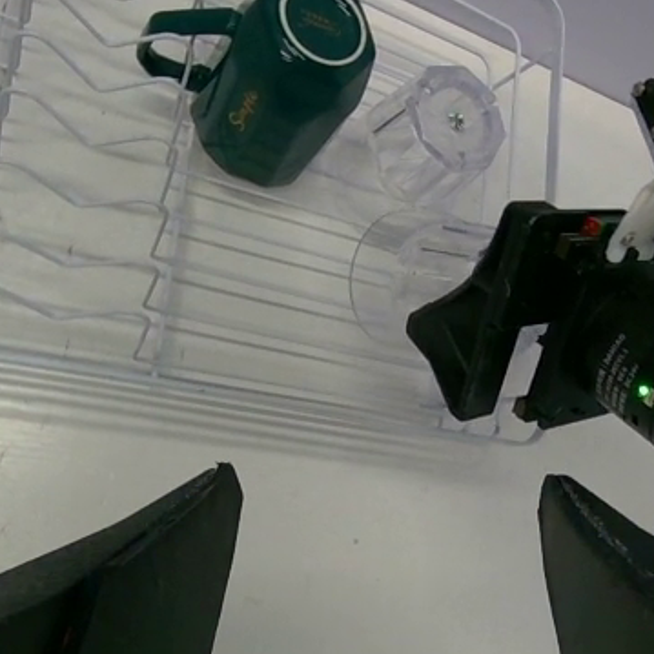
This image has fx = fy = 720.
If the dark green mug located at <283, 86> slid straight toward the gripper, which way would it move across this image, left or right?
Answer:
right
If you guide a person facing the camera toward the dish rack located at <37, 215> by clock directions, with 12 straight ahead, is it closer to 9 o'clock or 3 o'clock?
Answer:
3 o'clock
